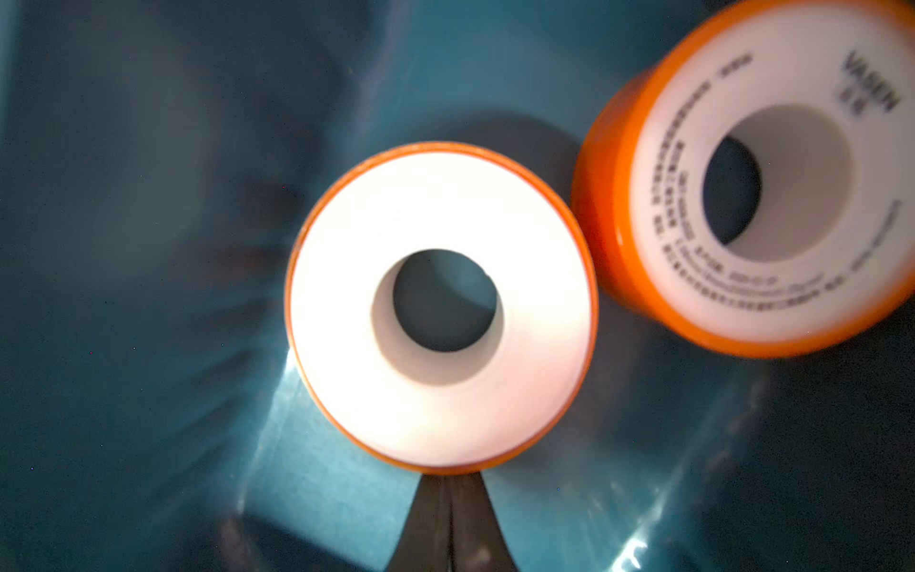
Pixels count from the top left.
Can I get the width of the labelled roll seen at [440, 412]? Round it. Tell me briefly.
That'd be about 7 cm.
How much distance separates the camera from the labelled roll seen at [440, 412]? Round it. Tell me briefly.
It's about 7 cm away.
